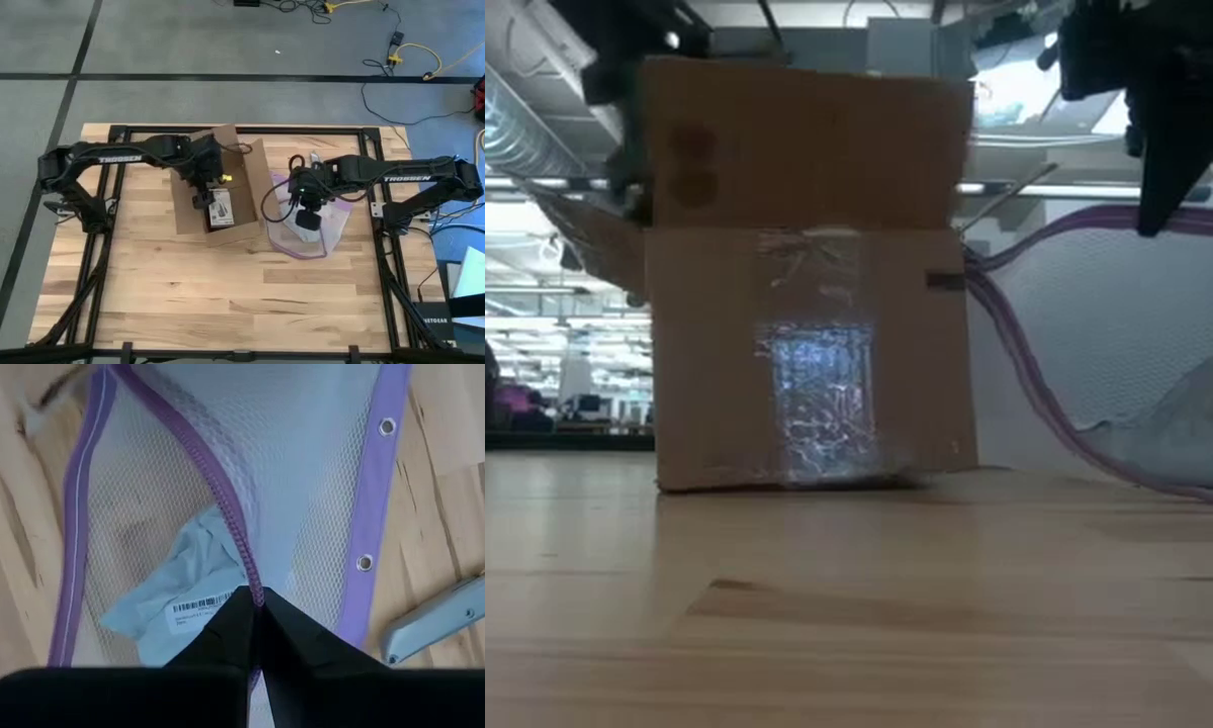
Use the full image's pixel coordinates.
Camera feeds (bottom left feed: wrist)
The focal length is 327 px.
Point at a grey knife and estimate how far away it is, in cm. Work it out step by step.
Location: (464, 607)
Edges: (451, 587), (473, 623)
Span in pixels = √((473 - 451)² + (623 - 587)²) = 42 px
Physical span ≈ 3.2 cm
Distance from the camera = focal length × physical span / span in pixels = 327 × 3.2 / 42 = 24.9 cm
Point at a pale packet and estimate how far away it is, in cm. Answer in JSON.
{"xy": [181, 602], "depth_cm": 24.2}
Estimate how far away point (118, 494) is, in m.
0.24
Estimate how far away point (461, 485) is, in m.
0.27
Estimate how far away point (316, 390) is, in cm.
24.2
